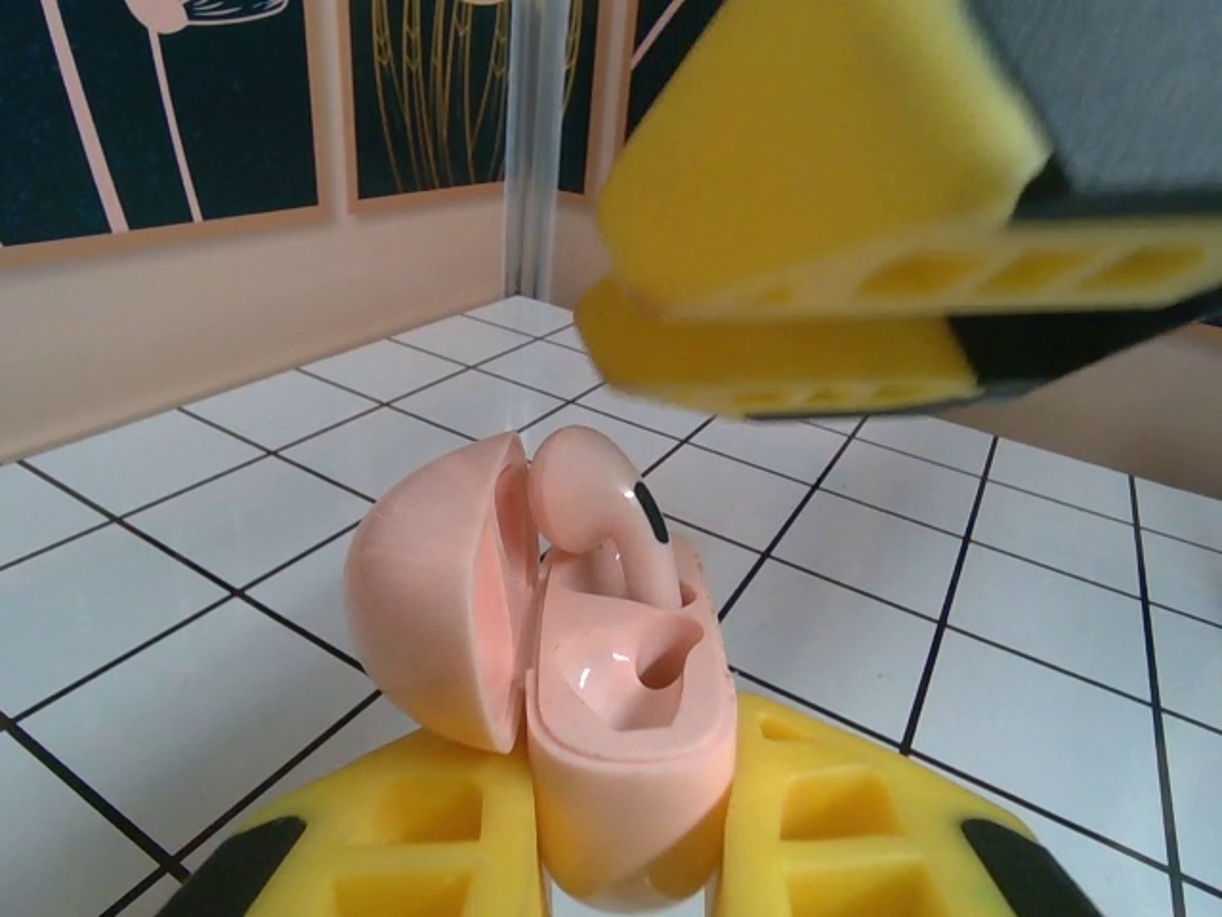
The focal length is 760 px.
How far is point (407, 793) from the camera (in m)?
0.07
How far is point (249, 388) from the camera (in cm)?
56.1
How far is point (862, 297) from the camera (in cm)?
7.6
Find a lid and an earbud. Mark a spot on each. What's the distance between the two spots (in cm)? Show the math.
Lid: at (443, 558), depth ~ 6.6 cm
Earbud: at (587, 491), depth ~ 8.8 cm
Difference across the image ~ 1.3 cm
Depth difference = 8.8 - 6.6 = 2.2 cm
Distance = sqrt(difference across the image**2 + depth difference**2) = sqrt(1.3**2 + 2.2**2) = 2.6 cm
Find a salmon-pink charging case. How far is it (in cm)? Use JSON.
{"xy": [472, 639], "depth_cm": 6.3}
